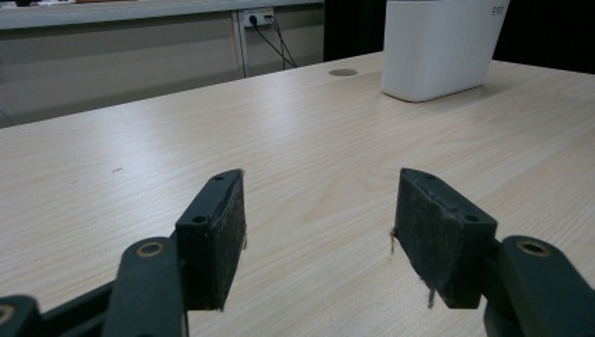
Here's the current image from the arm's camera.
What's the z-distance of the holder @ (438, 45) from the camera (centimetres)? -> 33.6 cm or so.
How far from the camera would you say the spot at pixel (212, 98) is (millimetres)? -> 417 mm.
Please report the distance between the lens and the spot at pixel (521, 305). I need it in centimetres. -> Its depth is about 5.5 cm.
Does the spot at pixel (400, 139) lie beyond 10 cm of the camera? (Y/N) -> Y
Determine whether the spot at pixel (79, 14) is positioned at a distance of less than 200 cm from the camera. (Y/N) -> Y
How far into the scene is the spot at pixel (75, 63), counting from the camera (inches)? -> Approximately 48.7 in.
